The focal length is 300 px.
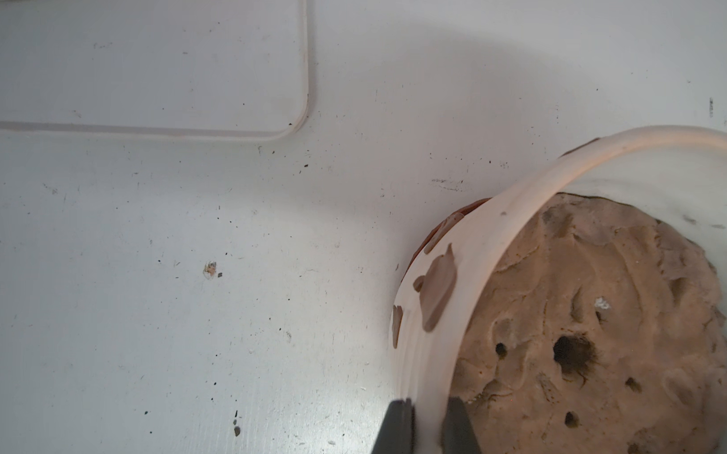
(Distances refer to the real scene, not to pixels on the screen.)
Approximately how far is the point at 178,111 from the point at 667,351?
33.3 cm

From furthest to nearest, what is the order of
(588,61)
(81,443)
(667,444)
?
(588,61), (81,443), (667,444)

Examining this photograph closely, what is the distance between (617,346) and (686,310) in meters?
0.041

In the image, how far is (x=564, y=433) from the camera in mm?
125

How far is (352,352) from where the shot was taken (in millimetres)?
225

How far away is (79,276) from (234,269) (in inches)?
3.80

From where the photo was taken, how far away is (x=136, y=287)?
22.6cm

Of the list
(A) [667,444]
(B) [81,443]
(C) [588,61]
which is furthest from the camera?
(C) [588,61]

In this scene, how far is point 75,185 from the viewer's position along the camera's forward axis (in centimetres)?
23.1

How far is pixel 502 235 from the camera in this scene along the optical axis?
3.52 inches

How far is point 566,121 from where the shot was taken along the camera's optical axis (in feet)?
0.834

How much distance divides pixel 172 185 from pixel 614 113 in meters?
0.380

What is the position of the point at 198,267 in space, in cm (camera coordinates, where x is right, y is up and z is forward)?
(-11.5, -2.8, 22.9)

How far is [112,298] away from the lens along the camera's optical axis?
0.224 meters

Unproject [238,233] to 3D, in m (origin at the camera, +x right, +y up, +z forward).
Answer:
(-0.089, -0.005, 0.231)

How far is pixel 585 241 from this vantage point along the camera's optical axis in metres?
0.132

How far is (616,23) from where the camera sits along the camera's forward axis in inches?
10.60

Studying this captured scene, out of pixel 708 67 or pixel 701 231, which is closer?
pixel 701 231

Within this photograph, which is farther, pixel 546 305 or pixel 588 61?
pixel 588 61

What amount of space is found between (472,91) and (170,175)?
9.77 inches

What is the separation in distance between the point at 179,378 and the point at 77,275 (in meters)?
0.094

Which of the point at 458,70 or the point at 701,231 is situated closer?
the point at 701,231

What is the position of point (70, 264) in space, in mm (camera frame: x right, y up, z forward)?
(-193, -24, 226)
